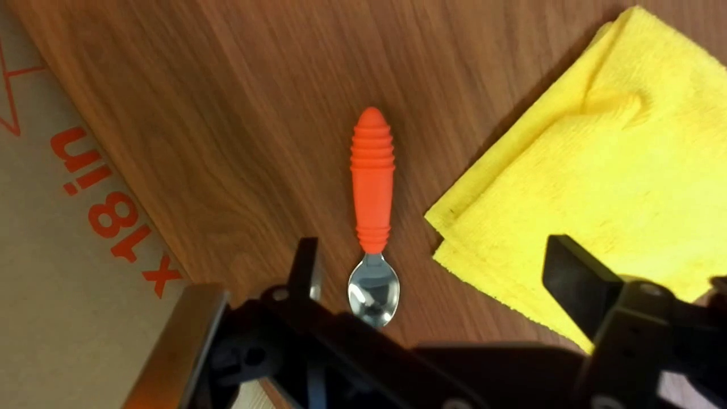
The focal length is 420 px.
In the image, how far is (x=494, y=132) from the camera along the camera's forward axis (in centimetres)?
22.4

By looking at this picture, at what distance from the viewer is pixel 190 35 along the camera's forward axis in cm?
21.4

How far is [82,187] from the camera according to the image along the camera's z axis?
0.777 feet

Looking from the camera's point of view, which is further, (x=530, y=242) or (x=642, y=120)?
(x=530, y=242)

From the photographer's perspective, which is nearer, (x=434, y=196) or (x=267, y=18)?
(x=267, y=18)

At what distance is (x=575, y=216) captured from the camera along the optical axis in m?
0.235

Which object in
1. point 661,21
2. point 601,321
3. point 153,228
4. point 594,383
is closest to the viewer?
point 594,383

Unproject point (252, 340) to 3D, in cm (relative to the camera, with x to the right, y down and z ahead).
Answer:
(-2.8, 3.3, 10.3)

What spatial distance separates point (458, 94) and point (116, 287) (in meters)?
0.220

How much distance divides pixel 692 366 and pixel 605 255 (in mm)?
150

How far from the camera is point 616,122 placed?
0.697 ft

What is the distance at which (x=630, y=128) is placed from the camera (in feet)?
0.704

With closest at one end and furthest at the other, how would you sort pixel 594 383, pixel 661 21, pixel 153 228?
pixel 594 383
pixel 661 21
pixel 153 228

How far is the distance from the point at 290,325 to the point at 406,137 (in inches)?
5.91

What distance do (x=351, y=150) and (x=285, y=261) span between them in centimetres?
9.0

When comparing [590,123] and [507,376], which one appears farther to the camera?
[590,123]

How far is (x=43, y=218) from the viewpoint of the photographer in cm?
21.6

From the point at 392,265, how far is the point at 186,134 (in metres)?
0.143

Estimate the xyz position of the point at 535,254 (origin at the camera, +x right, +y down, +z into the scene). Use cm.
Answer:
(10.3, 2.9, 24.9)

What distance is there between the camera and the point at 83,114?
23.3cm

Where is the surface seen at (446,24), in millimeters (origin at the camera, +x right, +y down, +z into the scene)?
(41, -90, 208)

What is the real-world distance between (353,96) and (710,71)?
0.580ft

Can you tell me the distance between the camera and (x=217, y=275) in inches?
10.72
